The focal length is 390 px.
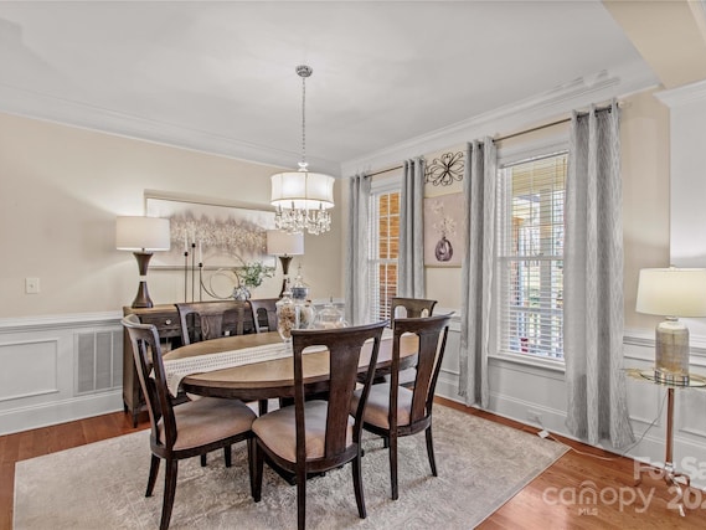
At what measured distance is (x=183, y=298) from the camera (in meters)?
4.01

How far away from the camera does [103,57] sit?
261 centimetres

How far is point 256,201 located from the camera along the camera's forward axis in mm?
4513

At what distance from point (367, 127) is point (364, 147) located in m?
0.63

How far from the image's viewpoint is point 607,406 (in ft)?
8.88

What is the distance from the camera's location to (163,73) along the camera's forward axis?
281 centimetres

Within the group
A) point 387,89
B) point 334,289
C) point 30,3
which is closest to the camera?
point 30,3

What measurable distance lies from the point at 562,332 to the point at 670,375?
34.8 inches

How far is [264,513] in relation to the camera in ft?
6.86

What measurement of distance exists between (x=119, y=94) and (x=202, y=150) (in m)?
1.03

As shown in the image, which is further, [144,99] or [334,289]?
[334,289]

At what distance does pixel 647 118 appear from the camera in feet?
8.56

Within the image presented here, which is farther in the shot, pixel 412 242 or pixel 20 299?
pixel 412 242

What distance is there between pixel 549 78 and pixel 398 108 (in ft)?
3.85

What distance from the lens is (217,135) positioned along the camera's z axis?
161 inches

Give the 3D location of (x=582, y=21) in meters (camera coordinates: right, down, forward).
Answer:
(1.28, -1.35, 2.15)

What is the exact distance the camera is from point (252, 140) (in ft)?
14.0

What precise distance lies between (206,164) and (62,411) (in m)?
2.58

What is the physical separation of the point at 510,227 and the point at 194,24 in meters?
2.77

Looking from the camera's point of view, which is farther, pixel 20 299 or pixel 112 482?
pixel 20 299

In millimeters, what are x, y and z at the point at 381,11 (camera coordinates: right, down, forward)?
(154, -1340, 2080)

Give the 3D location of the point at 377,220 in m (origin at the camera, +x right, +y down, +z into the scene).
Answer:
(0.31, -0.55, 4.81)

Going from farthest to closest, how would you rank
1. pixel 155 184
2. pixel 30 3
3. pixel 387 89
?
pixel 155 184, pixel 387 89, pixel 30 3
